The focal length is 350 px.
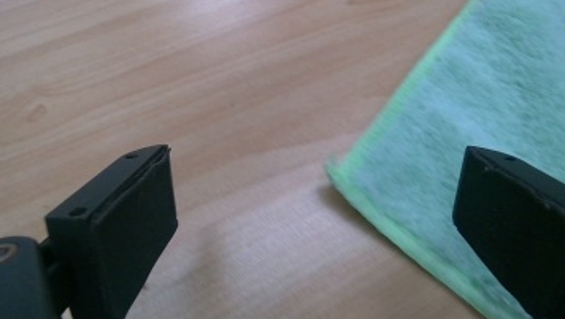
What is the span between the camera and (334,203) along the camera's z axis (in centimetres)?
13.3

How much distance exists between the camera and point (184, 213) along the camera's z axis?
5.19 inches

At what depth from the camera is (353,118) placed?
0.493 ft

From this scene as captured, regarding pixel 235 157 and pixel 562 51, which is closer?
pixel 235 157

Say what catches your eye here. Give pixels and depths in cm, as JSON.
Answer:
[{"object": "cloth", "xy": [515, 97], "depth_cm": 15.5}]

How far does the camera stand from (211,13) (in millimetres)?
179

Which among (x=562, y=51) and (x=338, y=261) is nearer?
(x=338, y=261)

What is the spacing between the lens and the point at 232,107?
0.503ft

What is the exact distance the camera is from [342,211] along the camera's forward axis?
131 millimetres

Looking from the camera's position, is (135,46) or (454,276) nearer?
(454,276)

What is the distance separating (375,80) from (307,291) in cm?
9.9

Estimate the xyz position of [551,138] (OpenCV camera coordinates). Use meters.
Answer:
(0.117, -0.009, 0.145)

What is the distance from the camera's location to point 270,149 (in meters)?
0.144

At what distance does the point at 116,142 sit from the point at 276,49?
0.084 meters

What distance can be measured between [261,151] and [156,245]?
0.222 ft

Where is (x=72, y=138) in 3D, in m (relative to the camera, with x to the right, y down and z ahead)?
(-0.088, -0.009, 0.147)

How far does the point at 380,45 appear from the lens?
169 mm

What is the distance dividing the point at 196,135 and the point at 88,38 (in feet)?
0.263
